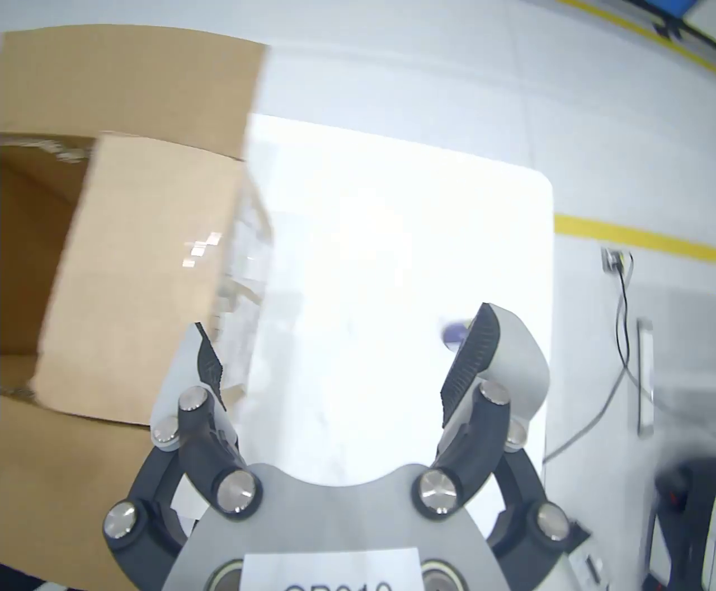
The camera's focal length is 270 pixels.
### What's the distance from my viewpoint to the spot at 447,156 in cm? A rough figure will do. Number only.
45

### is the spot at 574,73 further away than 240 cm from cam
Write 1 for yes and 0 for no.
0

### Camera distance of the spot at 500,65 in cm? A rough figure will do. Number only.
132

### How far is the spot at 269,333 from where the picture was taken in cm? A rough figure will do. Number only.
37

